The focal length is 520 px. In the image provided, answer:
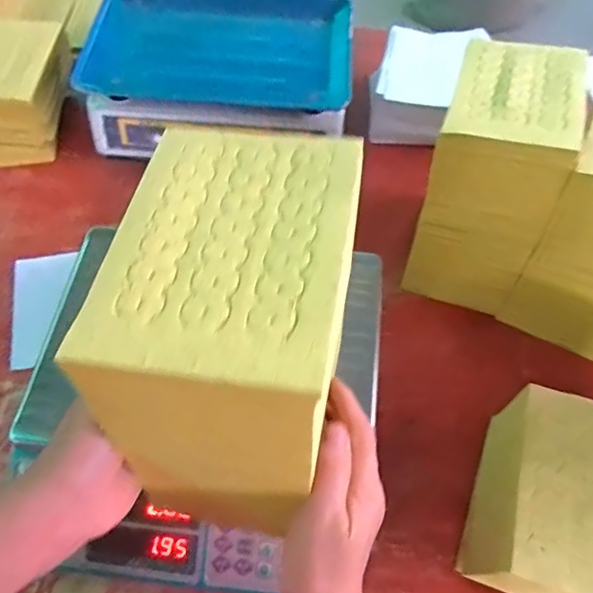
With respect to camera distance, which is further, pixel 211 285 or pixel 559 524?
pixel 559 524

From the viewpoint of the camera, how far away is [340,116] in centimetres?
66.3

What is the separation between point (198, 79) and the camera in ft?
2.326

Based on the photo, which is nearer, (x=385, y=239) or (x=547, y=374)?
(x=547, y=374)

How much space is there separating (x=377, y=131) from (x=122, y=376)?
2.011 feet

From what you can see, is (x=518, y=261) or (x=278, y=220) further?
(x=518, y=261)

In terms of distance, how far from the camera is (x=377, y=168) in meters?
0.745

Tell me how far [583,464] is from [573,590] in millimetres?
96

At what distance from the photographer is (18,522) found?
0.944 ft

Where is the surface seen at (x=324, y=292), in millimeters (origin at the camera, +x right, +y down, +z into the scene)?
(13, -1, 243)

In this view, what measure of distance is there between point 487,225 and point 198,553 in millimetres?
404

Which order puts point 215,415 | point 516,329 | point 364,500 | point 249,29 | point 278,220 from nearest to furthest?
point 215,415 < point 278,220 < point 364,500 < point 516,329 < point 249,29

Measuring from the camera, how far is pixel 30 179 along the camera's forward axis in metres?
0.715

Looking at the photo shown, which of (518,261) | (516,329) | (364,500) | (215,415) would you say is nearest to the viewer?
(215,415)

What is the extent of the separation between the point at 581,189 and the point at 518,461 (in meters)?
0.239

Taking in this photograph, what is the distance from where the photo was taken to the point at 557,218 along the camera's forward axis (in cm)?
48.7

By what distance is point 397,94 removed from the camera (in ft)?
2.302

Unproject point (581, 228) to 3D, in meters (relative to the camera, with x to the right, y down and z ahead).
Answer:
(0.262, -0.061, 0.484)

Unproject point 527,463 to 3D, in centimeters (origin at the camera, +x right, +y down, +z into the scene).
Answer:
(18.6, 13.4, 40.5)

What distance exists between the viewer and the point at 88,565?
0.427 m

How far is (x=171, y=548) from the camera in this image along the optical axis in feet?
1.381

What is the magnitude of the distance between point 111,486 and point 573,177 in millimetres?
434

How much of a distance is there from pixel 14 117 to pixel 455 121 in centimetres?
52.2
